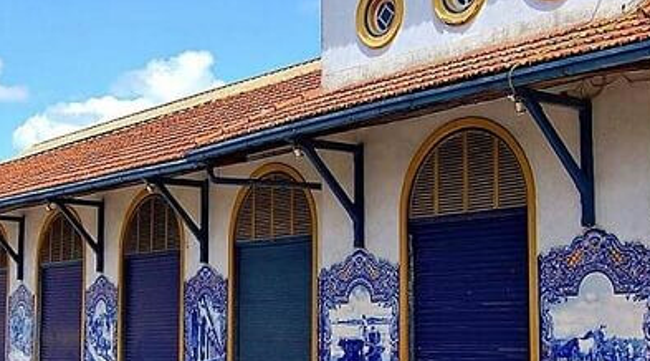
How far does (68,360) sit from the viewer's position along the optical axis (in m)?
25.4

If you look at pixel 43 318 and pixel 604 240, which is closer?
pixel 604 240

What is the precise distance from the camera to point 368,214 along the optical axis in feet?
57.8

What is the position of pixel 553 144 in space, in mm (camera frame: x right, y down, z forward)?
(2453, -386, 14048)

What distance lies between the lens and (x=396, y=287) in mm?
16918

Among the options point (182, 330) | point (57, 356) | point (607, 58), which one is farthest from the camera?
point (57, 356)

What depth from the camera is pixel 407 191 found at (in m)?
16.9

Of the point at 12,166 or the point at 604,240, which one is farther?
the point at 12,166

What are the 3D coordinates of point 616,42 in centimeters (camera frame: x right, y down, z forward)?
(284, -135, 1276)

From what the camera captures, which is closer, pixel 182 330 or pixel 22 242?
pixel 182 330

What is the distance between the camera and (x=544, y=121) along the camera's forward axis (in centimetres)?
1393

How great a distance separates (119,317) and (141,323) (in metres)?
0.56

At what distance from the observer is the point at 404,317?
661 inches

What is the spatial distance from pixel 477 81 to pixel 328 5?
5.54 m

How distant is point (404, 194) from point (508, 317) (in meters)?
2.30

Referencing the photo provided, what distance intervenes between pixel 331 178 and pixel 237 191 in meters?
3.82

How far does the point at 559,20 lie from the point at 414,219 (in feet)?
10.7

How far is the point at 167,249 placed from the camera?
2252 centimetres

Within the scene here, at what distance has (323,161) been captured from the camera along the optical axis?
18.3m

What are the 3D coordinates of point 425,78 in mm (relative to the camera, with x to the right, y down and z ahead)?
(1207, -1221, 15504)

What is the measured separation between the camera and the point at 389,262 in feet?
56.1

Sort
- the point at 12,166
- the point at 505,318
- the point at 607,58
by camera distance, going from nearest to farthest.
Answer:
1. the point at 607,58
2. the point at 505,318
3. the point at 12,166

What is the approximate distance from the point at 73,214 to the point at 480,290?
10.6 m
